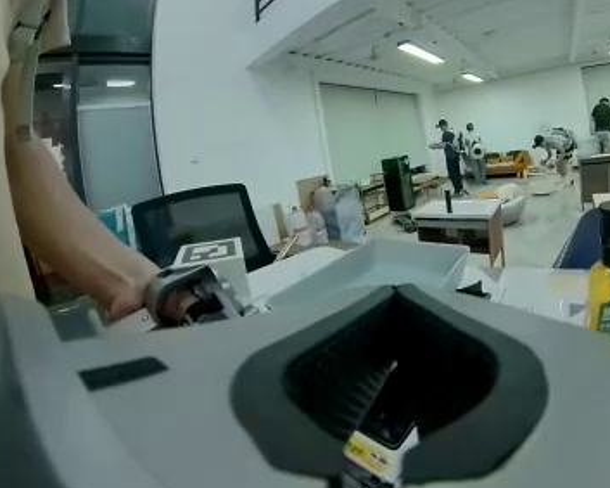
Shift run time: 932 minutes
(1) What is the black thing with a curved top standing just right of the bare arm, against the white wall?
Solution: It's the backrest of an office chair.
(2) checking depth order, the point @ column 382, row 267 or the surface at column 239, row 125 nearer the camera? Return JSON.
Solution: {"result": "point @ column 382, row 267"}
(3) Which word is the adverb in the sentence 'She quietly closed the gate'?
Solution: Quietly
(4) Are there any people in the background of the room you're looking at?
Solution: Yes, there are several.
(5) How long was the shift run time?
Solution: 932 minutes
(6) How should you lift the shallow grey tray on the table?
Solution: Grip its rim firmly and keep it level.
